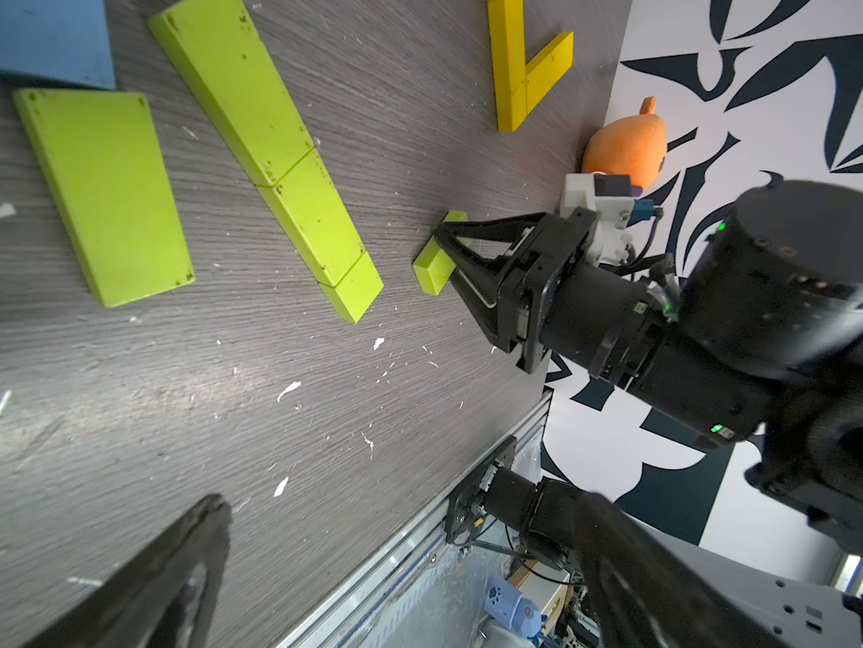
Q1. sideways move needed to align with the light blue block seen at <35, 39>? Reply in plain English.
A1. Seen from the wrist camera, the light blue block seen at <35, 39> is offset from the fingertips by 9.5 centimetres left.

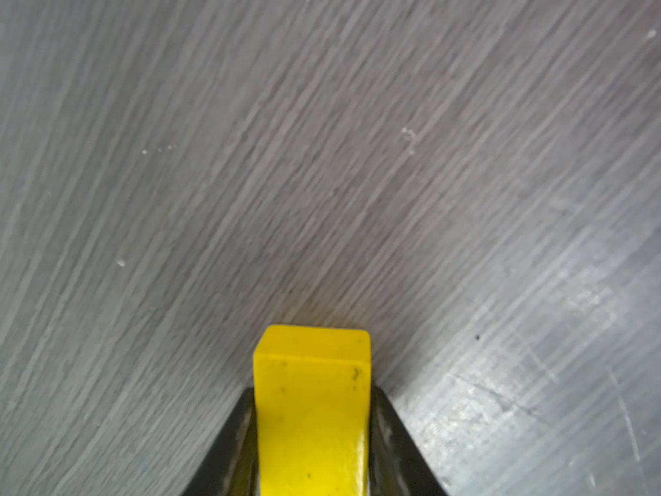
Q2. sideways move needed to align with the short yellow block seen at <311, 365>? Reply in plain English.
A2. Seen from the wrist camera, the short yellow block is offset from the fingertips by 0.3 centimetres left.

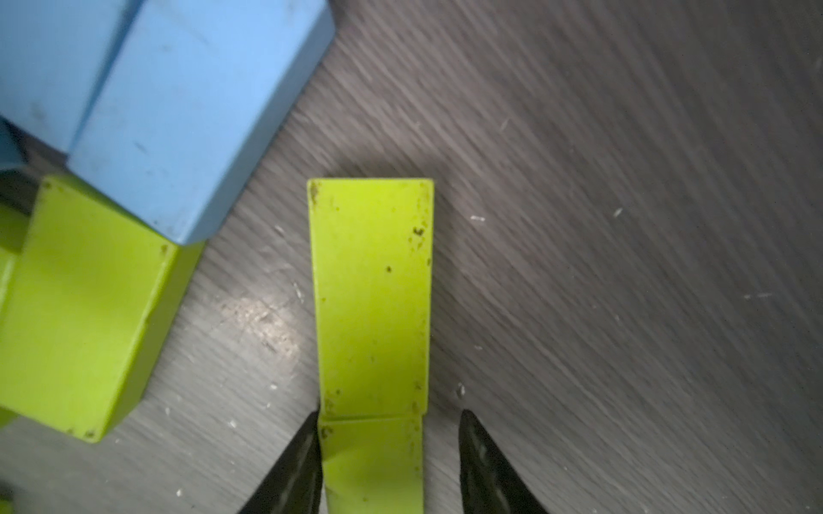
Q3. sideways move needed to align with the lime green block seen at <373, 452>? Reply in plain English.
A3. Seen from the wrist camera, the lime green block seen at <373, 452> is offset from the fingertips by 0.8 centimetres left.

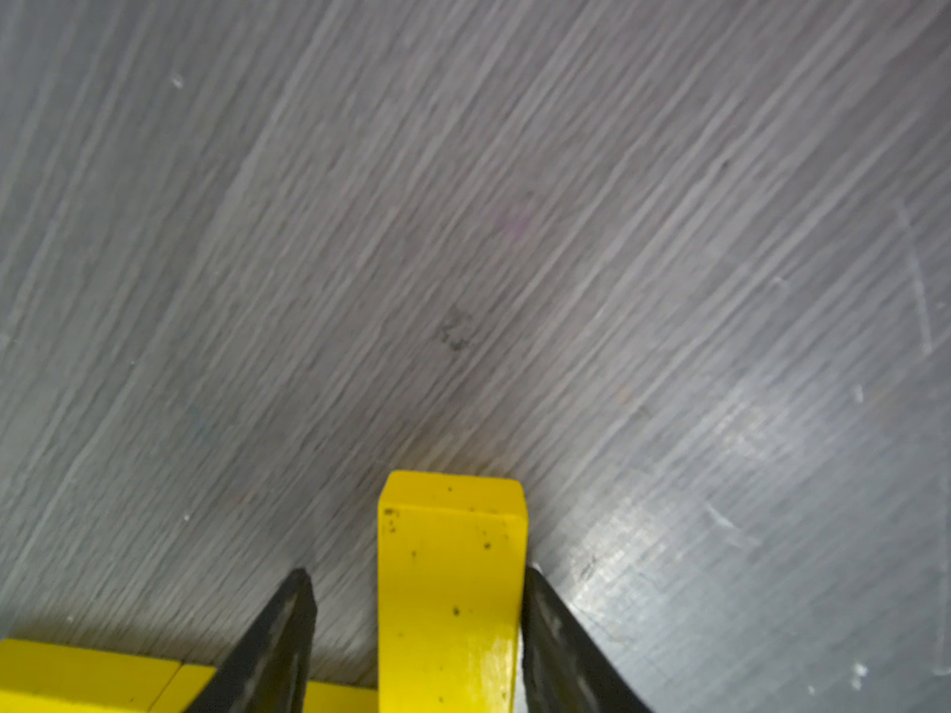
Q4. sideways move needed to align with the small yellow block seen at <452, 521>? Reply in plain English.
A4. Seen from the wrist camera, the small yellow block seen at <452, 521> is offset from the fingertips by 0.5 centimetres right.

